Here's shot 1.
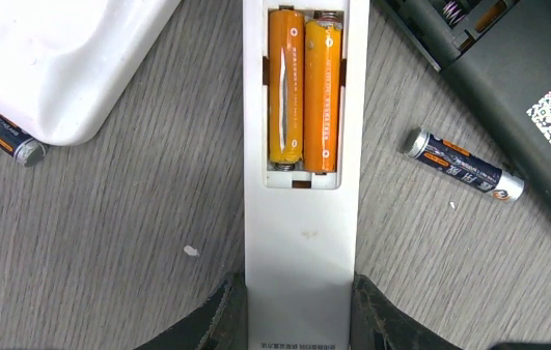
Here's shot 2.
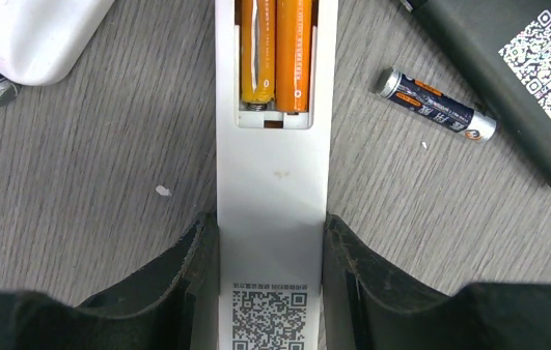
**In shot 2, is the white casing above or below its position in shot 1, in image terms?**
above

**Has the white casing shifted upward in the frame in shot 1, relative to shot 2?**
no

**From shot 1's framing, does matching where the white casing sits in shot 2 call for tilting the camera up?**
no

